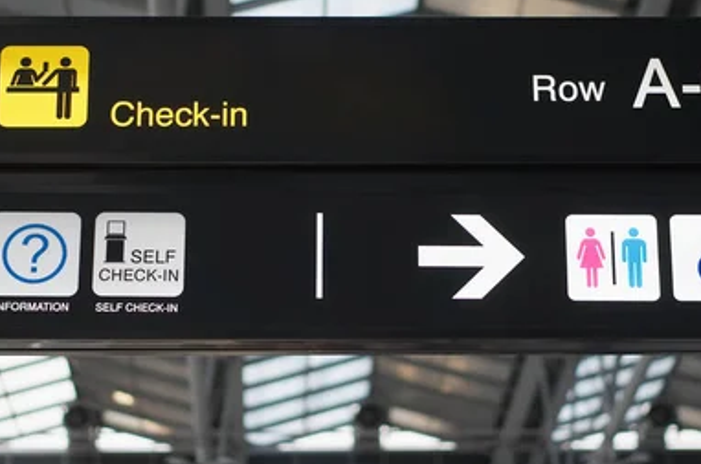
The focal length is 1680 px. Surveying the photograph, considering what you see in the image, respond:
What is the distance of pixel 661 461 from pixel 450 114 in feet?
118

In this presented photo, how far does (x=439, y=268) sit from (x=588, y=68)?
2.93ft

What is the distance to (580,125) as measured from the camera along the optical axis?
562 centimetres

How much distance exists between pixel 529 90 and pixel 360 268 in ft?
2.83

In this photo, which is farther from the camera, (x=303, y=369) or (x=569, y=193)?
(x=303, y=369)

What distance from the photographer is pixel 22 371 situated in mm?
36913

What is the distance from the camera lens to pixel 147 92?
5.66 m

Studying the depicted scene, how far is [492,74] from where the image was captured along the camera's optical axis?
5.68 meters

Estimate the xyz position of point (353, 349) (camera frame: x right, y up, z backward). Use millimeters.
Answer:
(9, -375, -5367)

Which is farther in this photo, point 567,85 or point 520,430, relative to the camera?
point 520,430

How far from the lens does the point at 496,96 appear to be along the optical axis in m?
5.65

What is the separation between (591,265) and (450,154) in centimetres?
59

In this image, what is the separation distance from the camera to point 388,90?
5.64 meters

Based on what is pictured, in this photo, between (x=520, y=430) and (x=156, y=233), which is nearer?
(x=156, y=233)

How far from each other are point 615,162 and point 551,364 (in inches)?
1179

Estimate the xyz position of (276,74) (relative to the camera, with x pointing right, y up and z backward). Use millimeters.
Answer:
(-251, 533, -5650)

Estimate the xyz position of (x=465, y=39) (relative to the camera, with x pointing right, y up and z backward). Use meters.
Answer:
(0.39, 0.66, -5.72)

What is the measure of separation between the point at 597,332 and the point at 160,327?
1387mm

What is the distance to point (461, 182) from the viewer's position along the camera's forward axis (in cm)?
553

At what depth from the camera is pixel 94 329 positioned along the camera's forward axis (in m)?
5.35

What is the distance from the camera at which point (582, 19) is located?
5.73m
